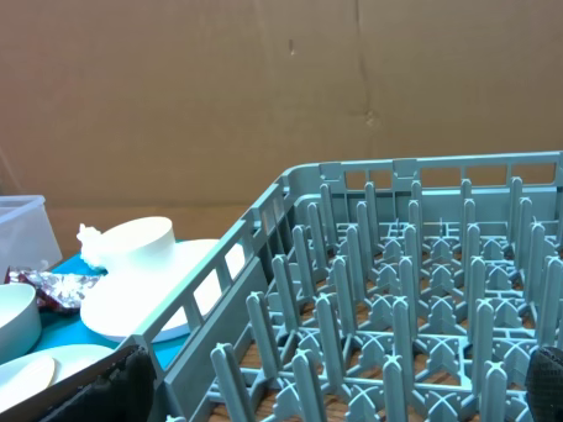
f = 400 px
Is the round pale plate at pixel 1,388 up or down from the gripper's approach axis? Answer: down
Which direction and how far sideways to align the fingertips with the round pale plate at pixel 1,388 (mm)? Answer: left by 295
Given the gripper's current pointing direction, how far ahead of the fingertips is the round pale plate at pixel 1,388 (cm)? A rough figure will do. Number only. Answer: 18
